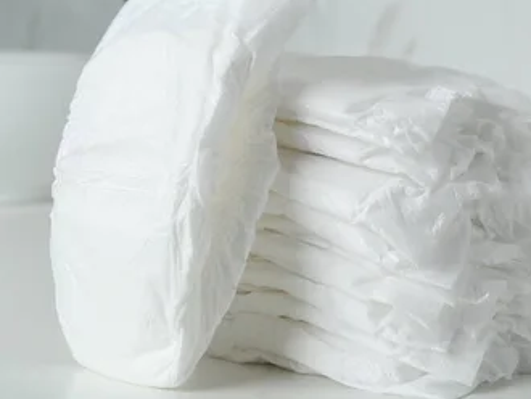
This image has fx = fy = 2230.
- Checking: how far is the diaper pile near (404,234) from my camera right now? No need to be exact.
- Approx. 126 cm.
